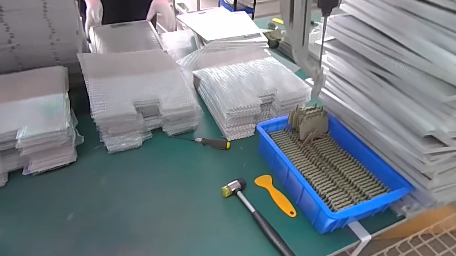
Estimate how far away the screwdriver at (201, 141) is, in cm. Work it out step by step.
Edge pixels: (170, 136), (230, 144)
Physical size across the line of sight ≈ 17.1 cm
Apparent size = √((230 - 170)² + (144 - 136)²) = 61 px
Focal length ≈ 260 px
Depth = focal length × physical size / apparent size = 260 × 17.1 / 61 = 72.9 cm
